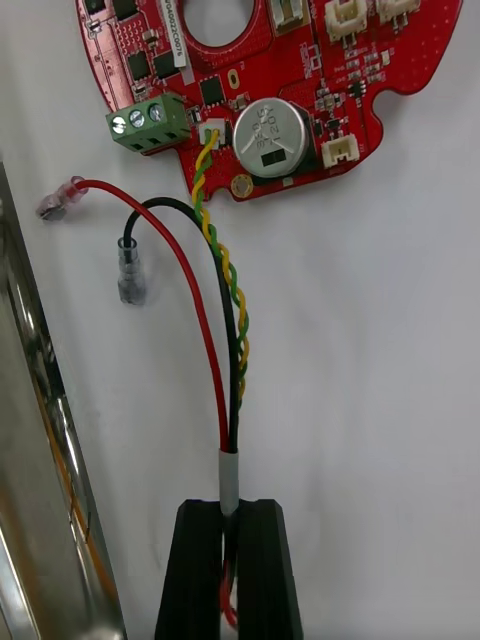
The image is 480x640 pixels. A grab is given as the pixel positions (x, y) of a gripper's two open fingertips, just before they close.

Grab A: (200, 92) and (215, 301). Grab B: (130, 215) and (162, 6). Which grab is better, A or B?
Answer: B

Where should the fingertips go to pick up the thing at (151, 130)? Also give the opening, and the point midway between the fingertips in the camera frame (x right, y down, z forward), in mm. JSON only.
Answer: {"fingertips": [[134, 62], [180, 188]], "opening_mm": 32, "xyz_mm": [-19, -50, 102]}

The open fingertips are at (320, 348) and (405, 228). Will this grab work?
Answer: No

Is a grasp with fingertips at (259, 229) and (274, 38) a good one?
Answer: Yes

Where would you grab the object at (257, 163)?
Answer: [[238, 211], [318, 61]]

